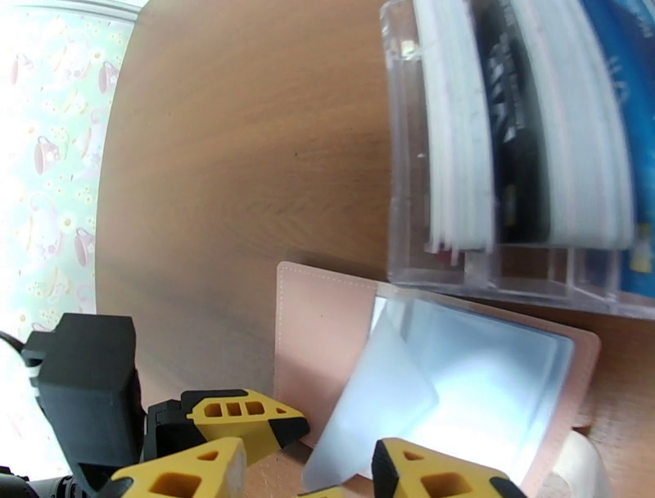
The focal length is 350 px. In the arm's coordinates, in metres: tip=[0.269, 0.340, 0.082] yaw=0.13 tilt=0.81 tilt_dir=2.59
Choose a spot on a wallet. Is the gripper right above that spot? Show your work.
Wallet: pixel (316, 344)
Where the gripper would land: (426, 379)
Error right in the picture ≈ -0.065 m
Error up in the picture ≈ 0.009 m
Picture right, in the arm's axes = (cos(yaw), sin(yaw)) = (cos(0.13), sin(0.13)) = (0.992, 0.130)
Picture up, in the arm's axes = (-sin(yaw), cos(yaw)) = (-0.130, 0.992)
Move = error right × picture right + error up × picture up = -0.065 × (0.992, 0.130) + 0.009 × (-0.130, 0.992) = (-0.066, 0.000) m
Goal = tip + move = (0.269, 0.340) + (-0.066, 0.000) = (0.203, 0.340) m
Length of the move = √((-0.066)² + 0.000²) = 0.066 m
Lined up (within 0.02 m)? 0.066 ≥ 0.02, so no
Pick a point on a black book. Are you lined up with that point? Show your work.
Black book: pixel (508, 124)
Where the gripper would land: (426, 379)
Error right in the picture ≈ 0.047 m
Error up in the picture ≈ 0.087 m
Picture right, in the arm's axes = (cos(yaw), sin(yaw)) = (cos(0.13), sin(0.13)) = (0.992, 0.130)
Picture up, in the arm's axes = (-sin(yaw), cos(yaw)) = (-0.130, 0.992)
Move = error right × picture right + error up × picture up = 0.047 × (0.992, 0.130) + 0.087 × (-0.130, 0.992) = (0.035, 0.092) m
Goal = tip + move = (0.269, 0.340) + (0.035, 0.092) = (0.304, 0.432) m
Length of the move = √(0.035² + 0.092²) = 0.098 m
Lined up (within 0.02 m)? 0.098 ≥ 0.02, so no
